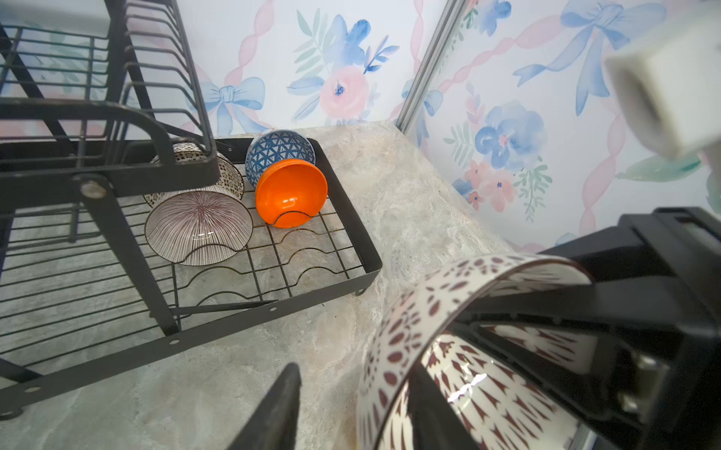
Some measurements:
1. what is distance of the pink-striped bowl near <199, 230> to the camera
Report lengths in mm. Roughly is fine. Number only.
348
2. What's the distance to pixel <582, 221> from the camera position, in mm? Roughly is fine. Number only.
519
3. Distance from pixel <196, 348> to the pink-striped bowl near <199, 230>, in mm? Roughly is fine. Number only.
143
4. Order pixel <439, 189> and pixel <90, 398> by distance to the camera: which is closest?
pixel <90, 398>
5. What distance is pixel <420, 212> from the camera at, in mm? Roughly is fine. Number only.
564
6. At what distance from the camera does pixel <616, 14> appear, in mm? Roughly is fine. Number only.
415
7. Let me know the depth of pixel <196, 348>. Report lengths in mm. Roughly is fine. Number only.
296
